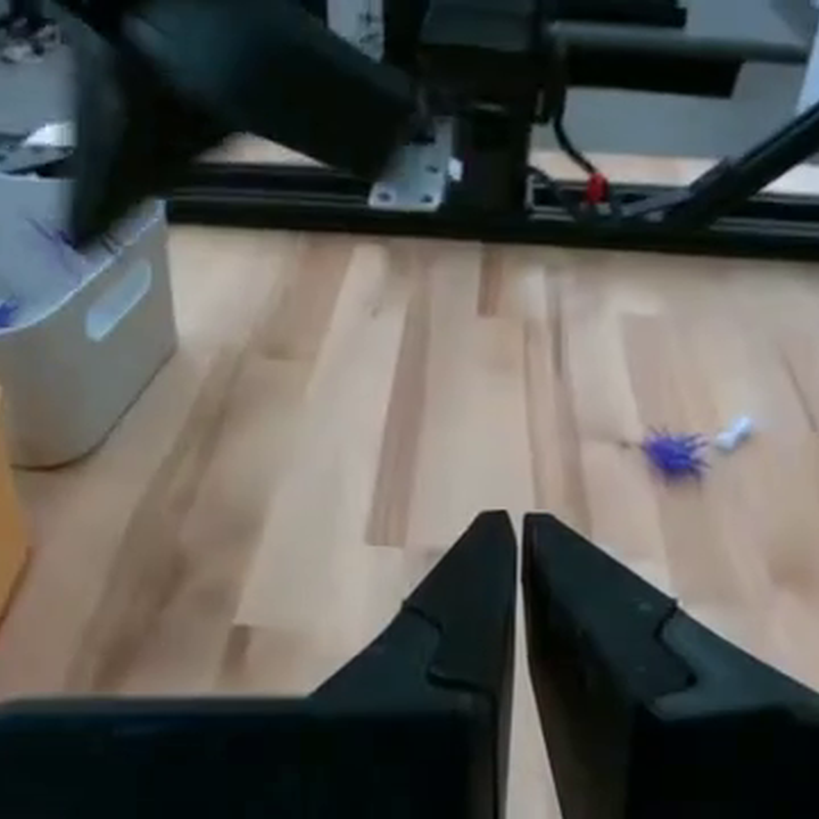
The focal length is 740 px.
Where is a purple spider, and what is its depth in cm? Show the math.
Position in the image: (676, 451)
Edge pixels: (647, 455), (704, 455)
Size in pixels = 704 − 647 = 57 px
Physical size ≈ 2.8 cm
Depth = focal length × physical size ÷ size in pixels = 740 × 2.8 ÷ 57 = 36.4 cm
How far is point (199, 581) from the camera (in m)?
0.299
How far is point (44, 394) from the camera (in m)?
0.314
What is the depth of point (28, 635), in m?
0.277
